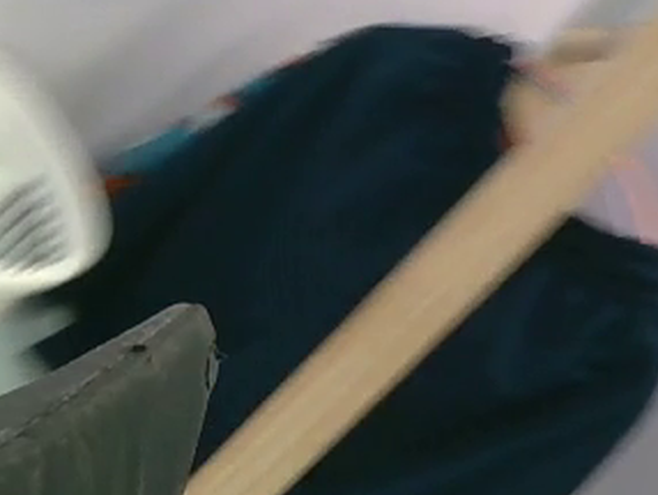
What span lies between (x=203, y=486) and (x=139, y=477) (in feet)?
1.712

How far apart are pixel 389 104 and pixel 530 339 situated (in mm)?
219

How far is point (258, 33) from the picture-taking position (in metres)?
0.948

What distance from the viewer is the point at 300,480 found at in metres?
0.657

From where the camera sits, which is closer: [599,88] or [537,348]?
[599,88]

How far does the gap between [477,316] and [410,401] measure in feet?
0.256

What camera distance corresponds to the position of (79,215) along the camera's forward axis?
738 millimetres

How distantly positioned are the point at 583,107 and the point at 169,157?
417 mm

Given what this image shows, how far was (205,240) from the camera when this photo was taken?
0.783 m

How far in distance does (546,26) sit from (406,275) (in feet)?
2.230

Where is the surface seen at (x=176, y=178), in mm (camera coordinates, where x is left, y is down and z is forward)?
(130, -61, 816)

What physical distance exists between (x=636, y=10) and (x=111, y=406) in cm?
111.6

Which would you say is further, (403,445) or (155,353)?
(403,445)

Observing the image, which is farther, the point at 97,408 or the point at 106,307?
the point at 106,307

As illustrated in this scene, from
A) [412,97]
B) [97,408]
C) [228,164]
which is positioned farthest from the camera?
[228,164]

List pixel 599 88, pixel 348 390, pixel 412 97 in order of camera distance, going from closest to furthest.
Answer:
pixel 599 88
pixel 348 390
pixel 412 97

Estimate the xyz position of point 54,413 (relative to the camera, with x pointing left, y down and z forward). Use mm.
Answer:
(29, 18, 103)

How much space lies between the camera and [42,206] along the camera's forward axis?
77.9 centimetres

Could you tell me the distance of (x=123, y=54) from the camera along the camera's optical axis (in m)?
0.898

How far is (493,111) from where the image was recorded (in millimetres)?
695

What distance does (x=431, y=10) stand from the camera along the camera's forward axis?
1.030 meters

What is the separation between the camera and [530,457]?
0.638 m

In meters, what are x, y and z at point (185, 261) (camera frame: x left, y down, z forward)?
(0.118, 0.011, 0.791)
